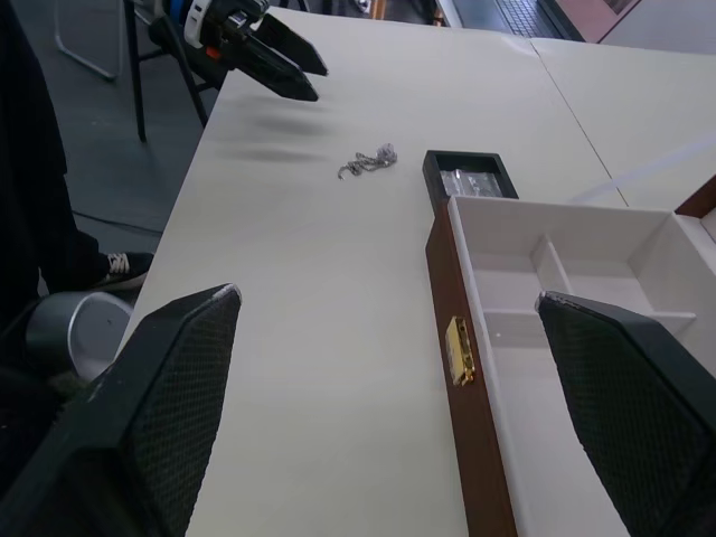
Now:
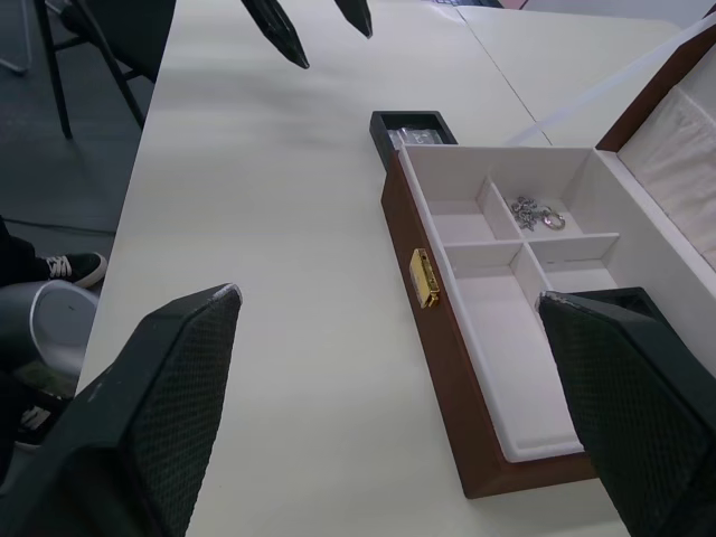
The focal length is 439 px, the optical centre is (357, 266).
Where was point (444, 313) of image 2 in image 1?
[477, 398]
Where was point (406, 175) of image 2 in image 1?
[453, 229]
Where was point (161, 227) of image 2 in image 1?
[195, 259]
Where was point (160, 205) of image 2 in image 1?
[197, 235]
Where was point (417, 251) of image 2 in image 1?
[456, 319]
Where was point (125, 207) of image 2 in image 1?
[164, 234]
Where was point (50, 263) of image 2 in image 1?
[111, 259]
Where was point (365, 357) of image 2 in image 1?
[386, 428]
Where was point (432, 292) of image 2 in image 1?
[466, 370]
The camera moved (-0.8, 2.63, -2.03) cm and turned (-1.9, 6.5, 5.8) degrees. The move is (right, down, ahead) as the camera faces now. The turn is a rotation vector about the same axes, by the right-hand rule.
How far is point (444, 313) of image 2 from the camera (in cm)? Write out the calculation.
Match in image 1: (477, 398)
Lens distortion: small
Corrected for the turn = (477, 398) rotated by (1.9, -6.5, -5.8) degrees = (436, 369)
Disparity in y = 369 - 313 = 56 px
Pixels from centre = 369 - 266 = 103 px
Depth = (focal length * move down - pixels from centre * move ahead) / disparity = (439 * 2.63 - 103 * (-2.03)) / 56 = (1154.57 - (-209.09)) / 56 = 1363.66 / 56 = 24.4 cm
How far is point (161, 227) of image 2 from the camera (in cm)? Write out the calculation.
Match in image 1: (195, 259)
Lens distortion: small
Corrected for the turn = (195, 259) rotated by (1.9, -6.5, -5.8) degrees = (135, 264)
Disparity in y = 264 - 227 = 37 px
Pixels from centre = 264 - 266 = -2 px
Depth = (focal length * move down - pixels from centre * move ahead) / disparity = (439 * 2.63 - (-2) * (-2.03)) / 37 = (1154.57 - 4.06) / 37 = 1150.51 / 37 = 31.1 cm
